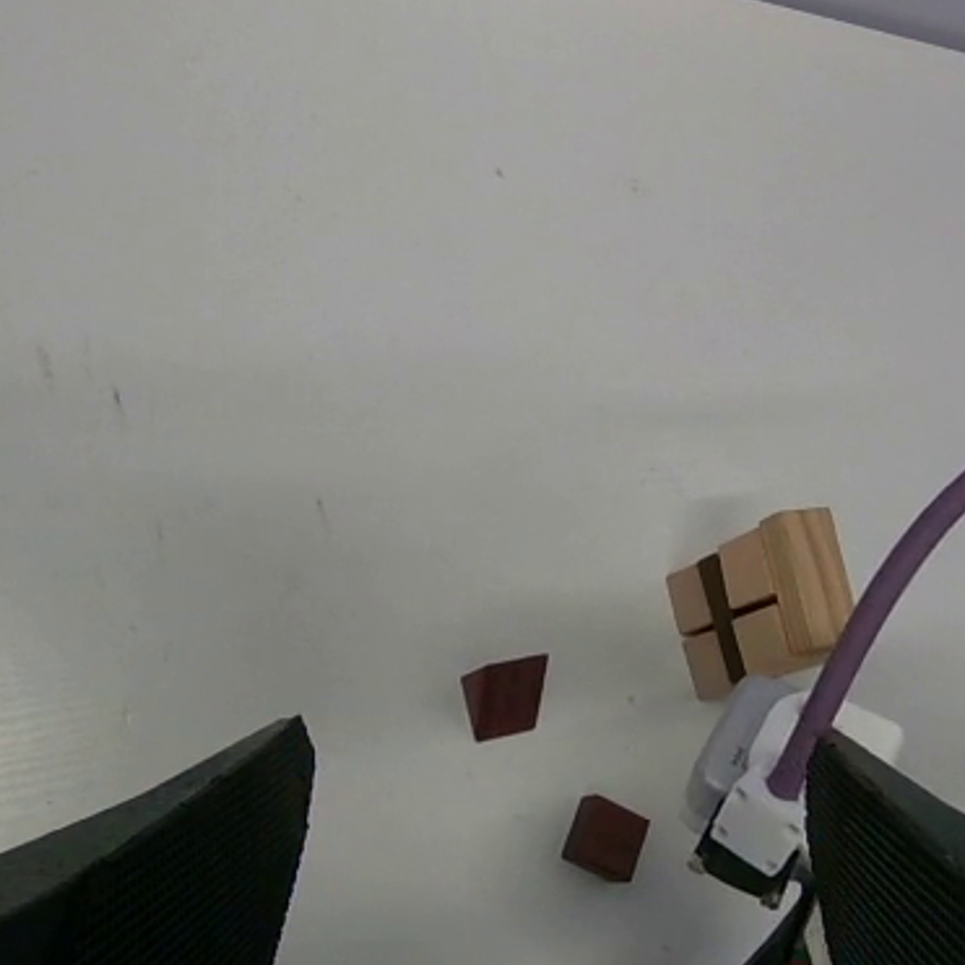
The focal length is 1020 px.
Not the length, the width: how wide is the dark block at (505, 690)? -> ~33 mm.
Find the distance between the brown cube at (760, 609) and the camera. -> ~441 mm.
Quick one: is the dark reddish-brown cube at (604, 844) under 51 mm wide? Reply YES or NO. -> YES.
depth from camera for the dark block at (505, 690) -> ~424 mm.
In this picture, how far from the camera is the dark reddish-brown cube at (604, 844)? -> ~435 mm.
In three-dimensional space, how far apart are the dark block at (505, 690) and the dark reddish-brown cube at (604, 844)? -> ~79 mm.
